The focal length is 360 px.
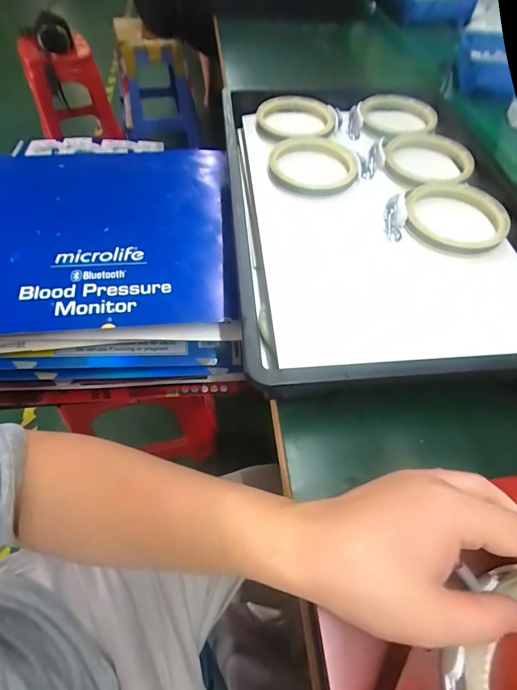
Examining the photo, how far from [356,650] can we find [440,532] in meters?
0.128

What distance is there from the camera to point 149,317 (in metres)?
0.463

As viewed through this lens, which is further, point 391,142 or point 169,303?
point 391,142

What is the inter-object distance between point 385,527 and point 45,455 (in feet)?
0.798

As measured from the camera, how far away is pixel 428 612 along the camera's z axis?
0.182 m

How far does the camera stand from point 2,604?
37.1 centimetres

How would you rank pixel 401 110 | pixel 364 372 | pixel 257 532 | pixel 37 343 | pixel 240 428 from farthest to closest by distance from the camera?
pixel 240 428
pixel 401 110
pixel 37 343
pixel 364 372
pixel 257 532

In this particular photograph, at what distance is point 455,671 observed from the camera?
7.83 inches

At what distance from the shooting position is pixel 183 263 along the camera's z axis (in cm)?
51.0

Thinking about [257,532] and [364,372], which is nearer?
[257,532]

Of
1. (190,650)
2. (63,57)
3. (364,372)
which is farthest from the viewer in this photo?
(63,57)

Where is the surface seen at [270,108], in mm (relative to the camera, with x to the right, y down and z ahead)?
(20, -389, 592)

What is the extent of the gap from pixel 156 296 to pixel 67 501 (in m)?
0.281

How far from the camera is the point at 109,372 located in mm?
512

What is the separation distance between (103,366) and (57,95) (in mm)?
1434

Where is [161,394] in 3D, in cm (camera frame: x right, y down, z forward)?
(-15.8, 8.0, 59.3)

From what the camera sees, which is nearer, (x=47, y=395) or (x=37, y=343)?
(x=37, y=343)

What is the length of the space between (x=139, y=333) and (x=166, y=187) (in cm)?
25.8

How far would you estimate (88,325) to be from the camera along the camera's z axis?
0.450 metres

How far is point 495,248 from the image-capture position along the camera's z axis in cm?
43.4

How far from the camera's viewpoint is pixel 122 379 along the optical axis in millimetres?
528

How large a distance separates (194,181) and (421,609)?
2.037 feet

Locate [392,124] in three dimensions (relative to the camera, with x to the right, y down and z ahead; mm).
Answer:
(216, -356, 579)
